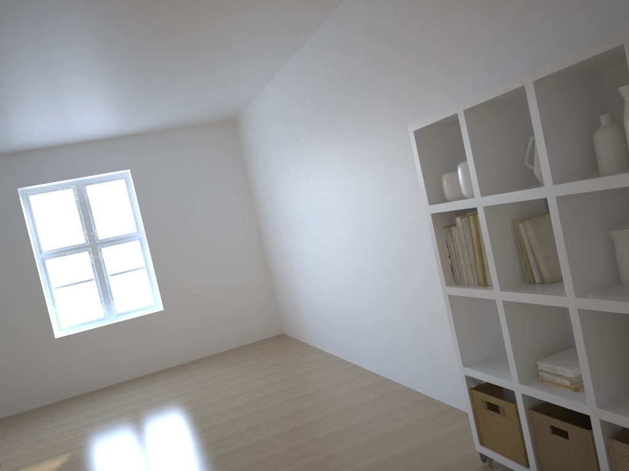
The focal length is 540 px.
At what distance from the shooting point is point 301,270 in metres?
5.78

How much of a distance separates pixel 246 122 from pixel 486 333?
14.6 ft

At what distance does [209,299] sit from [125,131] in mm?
2200

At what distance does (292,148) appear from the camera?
5.21m

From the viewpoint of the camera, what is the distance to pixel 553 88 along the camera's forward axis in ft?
6.31

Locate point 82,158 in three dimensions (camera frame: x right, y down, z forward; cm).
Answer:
(-266, -98, 622)

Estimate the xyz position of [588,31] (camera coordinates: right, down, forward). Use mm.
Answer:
(1028, -800, 2047)

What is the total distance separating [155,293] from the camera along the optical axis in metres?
6.67

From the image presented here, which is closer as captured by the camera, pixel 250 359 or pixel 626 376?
pixel 626 376

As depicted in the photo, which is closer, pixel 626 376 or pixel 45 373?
pixel 626 376

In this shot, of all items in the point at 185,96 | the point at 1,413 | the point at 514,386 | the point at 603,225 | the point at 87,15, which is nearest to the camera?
the point at 603,225

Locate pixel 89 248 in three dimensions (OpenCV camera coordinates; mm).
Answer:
(-2654, 54, 6439)

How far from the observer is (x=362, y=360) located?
15.7 ft

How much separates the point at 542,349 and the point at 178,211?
5045 millimetres

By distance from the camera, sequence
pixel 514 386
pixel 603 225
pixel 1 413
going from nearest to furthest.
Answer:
1. pixel 603 225
2. pixel 514 386
3. pixel 1 413

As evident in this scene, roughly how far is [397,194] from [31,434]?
4.06m

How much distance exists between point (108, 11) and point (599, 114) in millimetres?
2585

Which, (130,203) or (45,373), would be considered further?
(130,203)

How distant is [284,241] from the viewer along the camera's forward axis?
611 cm

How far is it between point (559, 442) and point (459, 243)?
0.94 m

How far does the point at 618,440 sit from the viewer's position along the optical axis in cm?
196

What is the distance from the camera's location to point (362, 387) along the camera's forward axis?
4317mm

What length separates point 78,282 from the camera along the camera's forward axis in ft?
21.0
